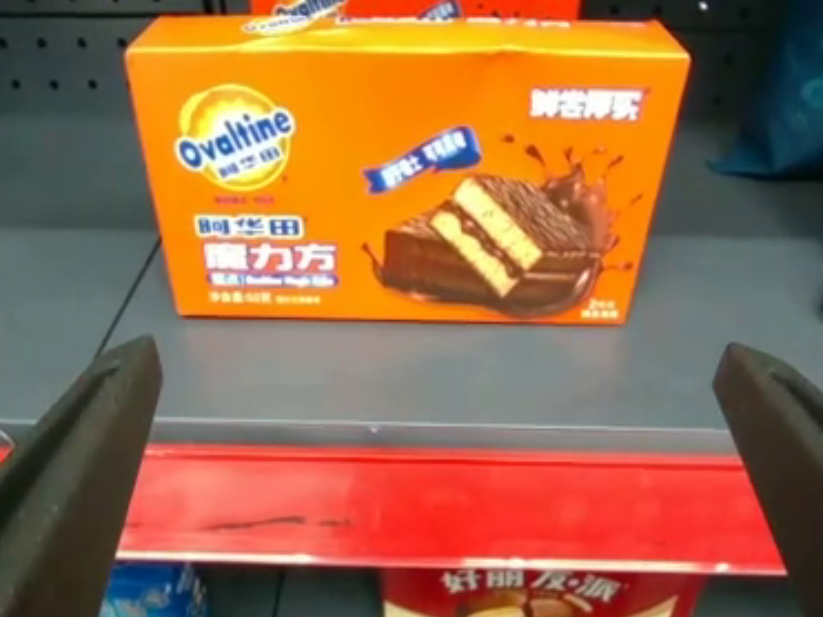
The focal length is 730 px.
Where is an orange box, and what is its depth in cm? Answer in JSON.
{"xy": [407, 165], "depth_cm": 23.9}
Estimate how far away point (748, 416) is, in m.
0.114
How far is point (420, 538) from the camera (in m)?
0.238
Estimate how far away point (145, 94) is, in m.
0.227
